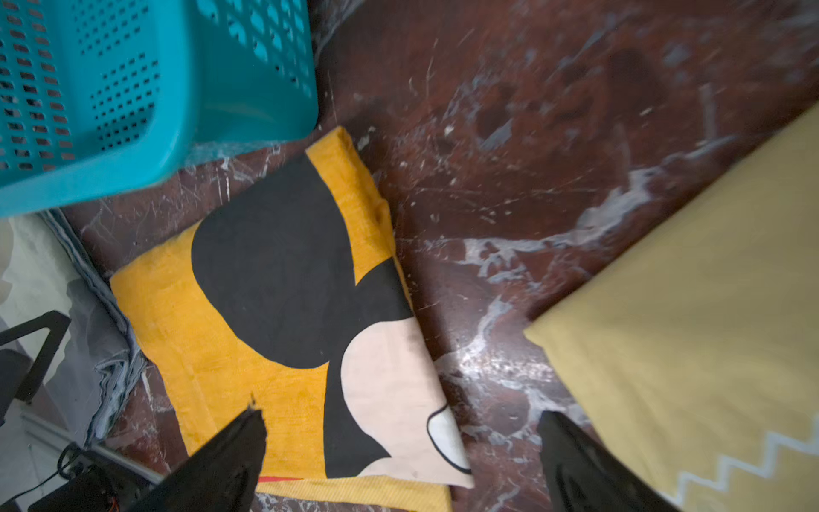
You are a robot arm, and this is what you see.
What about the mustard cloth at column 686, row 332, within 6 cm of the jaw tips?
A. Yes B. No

B

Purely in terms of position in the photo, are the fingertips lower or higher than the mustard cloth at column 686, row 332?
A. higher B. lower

B

